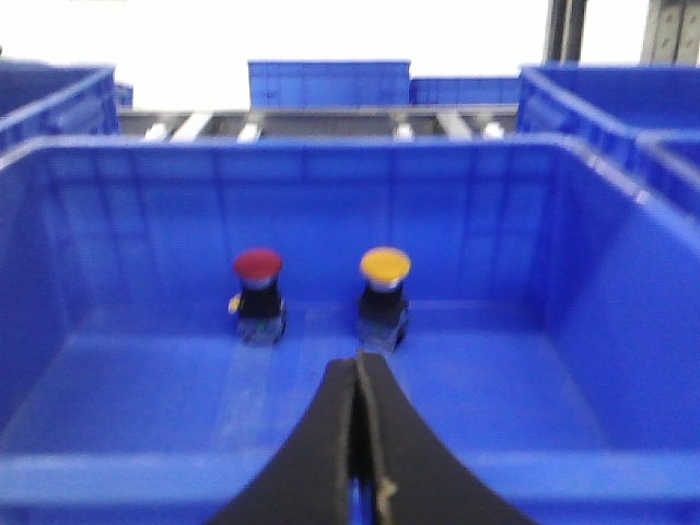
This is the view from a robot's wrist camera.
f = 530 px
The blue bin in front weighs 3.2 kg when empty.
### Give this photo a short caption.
Two capped objects in a blue bin

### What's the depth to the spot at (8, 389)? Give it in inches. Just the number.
14.1

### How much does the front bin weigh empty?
The front bin weighs 3.2 kg when empty.

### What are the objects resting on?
The floor of a blue bin

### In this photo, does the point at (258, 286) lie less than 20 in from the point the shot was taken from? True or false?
true

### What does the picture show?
Two small objects, one with a red top and one with a yellow-orange top, sit in a blue bin in front of a dark gripper.

